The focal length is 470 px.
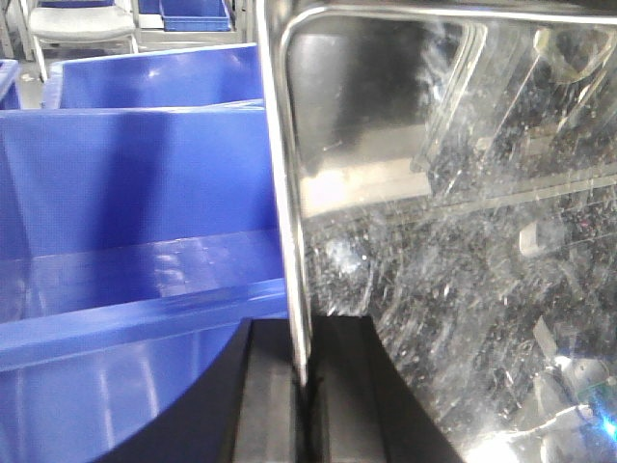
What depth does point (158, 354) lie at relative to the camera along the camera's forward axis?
281 mm

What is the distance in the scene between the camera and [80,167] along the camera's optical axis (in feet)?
1.68

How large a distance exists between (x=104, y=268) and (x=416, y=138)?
469 mm

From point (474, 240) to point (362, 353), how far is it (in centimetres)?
10.4

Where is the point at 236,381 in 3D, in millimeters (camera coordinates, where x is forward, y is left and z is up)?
(82, 10, -30)

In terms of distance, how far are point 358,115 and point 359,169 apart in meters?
0.02

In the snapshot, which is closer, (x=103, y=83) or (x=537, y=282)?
(x=537, y=282)

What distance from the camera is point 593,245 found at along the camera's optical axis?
8.26 inches

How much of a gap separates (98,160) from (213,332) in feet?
1.00

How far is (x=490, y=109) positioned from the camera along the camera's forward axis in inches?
7.22

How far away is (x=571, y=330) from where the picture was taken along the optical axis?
0.21 metres

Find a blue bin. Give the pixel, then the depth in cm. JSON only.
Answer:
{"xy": [135, 194], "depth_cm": 55.3}

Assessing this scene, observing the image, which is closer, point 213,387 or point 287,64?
point 213,387

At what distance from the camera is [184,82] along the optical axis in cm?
81.9

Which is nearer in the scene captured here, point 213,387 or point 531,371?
point 213,387

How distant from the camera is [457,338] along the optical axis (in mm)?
185

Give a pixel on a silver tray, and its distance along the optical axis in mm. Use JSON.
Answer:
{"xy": [454, 241], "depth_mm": 176}

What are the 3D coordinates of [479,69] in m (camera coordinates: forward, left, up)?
(0.178, -0.068, 0.052)

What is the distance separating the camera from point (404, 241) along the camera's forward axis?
0.549ft
